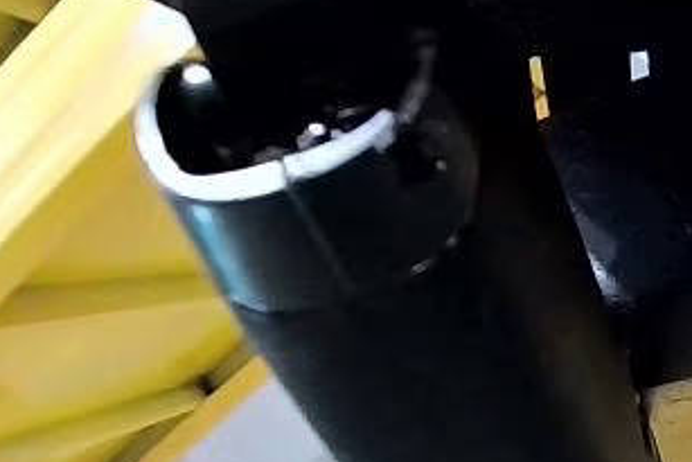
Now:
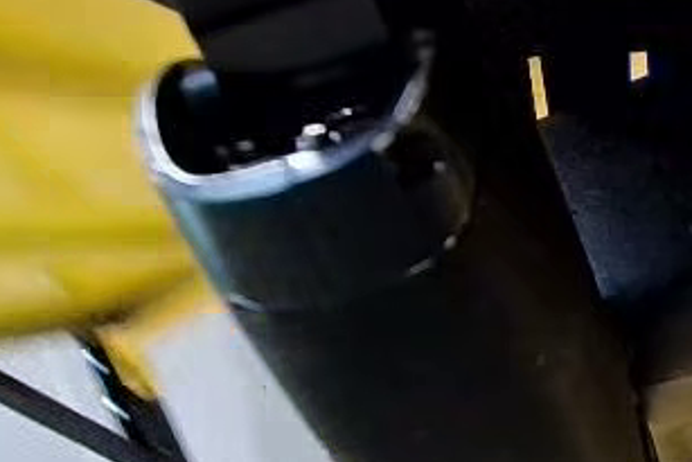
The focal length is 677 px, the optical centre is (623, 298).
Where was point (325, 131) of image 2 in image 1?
on the gripper
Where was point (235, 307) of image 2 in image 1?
on the gripper
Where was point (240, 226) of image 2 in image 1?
on the gripper
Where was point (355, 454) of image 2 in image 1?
on the gripper
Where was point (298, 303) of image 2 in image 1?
on the gripper
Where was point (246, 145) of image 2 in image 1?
on the gripper
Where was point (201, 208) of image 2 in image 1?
on the gripper
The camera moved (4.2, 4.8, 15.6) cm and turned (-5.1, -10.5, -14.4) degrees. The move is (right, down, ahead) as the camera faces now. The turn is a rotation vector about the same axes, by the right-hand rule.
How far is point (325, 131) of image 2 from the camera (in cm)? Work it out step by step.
Same point in image 1: it moves with the camera, so can't triangulate
Depth ≈ 5.3 cm
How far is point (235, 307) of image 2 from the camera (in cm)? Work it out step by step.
Same point in image 1: it moves with the camera, so can't triangulate
Depth ≈ 5.5 cm
